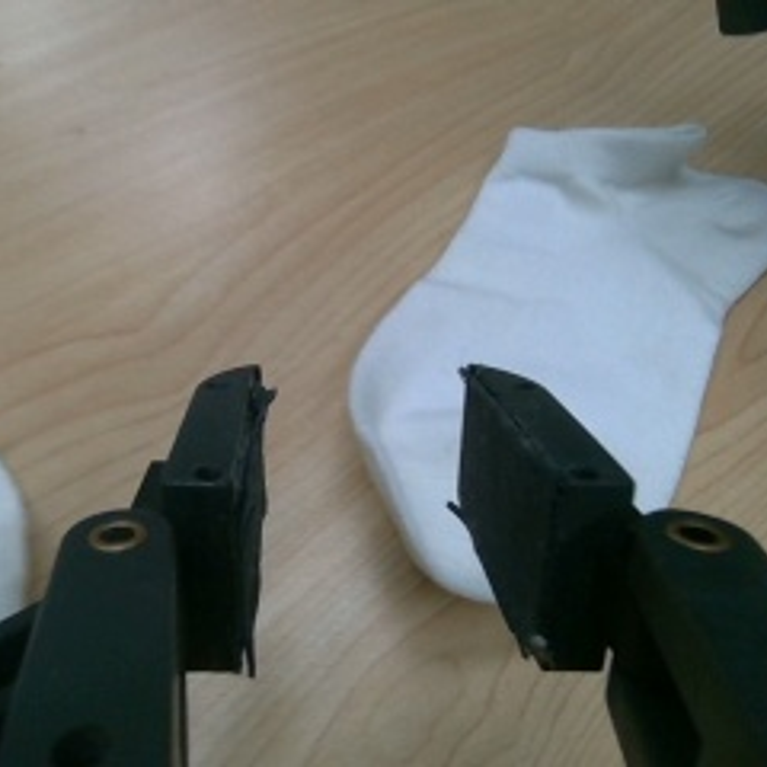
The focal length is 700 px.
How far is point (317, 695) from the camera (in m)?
0.137
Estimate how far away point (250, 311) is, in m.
0.199
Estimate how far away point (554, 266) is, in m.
0.211
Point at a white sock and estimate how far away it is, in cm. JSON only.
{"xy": [612, 247], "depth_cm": 21.6}
